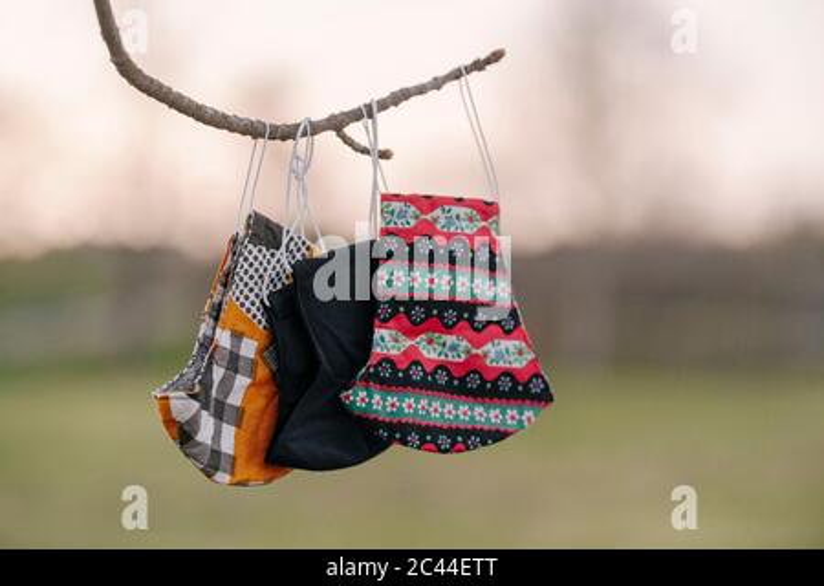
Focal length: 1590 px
(1) So how far away from us is the checkered face mask near (x=233, y=365) in this picture? Answer in centimeters. A rough figure will do. Digits only.
Solution: 78
(2) Find the depth of the face mask near (x=447, y=325). Answer in centimeters. A rough figure will do. Digits only.
Solution: 79
(3) How far does the camera sit from the black face mask near (x=323, y=361)? Answer in centimeters. A rough figure will do. Digits only.
Solution: 78
(4) Where along the depth axis is the spot at (x=224, y=290), counting from the camera? Answer in centimeters. A rough figure will do. Digits only.
Solution: 80
(5) What is the depth value of the spot at (x=418, y=370)? Answer in centimeters. A rough figure will do. Digits only.
Solution: 79
(6) How far apart are the face mask near (x=447, y=325) and the black face mask near (x=323, y=361) in real space, point to point? Answer in centimeters. A rough figure will do. Digits only.
Solution: 7
